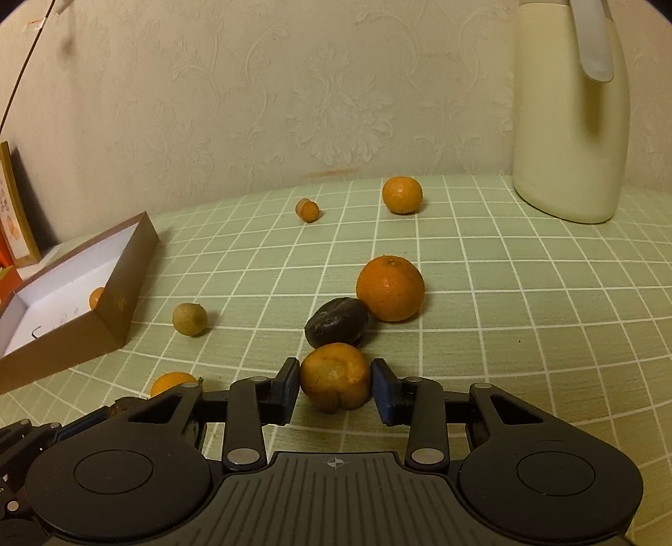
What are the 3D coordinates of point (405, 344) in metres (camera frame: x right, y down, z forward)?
(0.041, 0.033, 0.184)

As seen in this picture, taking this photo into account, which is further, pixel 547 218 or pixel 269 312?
pixel 547 218

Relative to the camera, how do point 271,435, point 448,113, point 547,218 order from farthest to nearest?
point 448,113, point 547,218, point 271,435

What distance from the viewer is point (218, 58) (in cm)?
30.8

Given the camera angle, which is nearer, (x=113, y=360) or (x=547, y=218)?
(x=113, y=360)

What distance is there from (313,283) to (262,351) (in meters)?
0.070

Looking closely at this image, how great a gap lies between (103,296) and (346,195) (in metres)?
0.275

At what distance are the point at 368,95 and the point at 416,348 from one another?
0.305 meters

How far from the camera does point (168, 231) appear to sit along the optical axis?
15.41 inches

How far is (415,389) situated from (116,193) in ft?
2.036

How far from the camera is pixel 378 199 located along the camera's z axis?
1.093ft

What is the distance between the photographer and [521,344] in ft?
0.537

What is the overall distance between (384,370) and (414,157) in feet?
1.089

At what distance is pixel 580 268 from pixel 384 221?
7.31 inches

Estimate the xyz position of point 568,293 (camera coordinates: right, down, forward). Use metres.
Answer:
(0.167, 0.003, 0.182)

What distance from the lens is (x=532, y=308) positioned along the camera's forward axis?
0.595 feet

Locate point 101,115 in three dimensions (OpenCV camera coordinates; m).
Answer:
(-0.407, -0.299, 0.364)

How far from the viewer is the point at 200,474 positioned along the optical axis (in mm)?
49

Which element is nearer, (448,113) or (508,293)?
(508,293)

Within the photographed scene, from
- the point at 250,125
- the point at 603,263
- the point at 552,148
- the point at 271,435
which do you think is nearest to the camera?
the point at 271,435

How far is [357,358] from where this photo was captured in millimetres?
137

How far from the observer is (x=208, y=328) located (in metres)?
0.227

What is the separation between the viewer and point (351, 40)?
281 millimetres
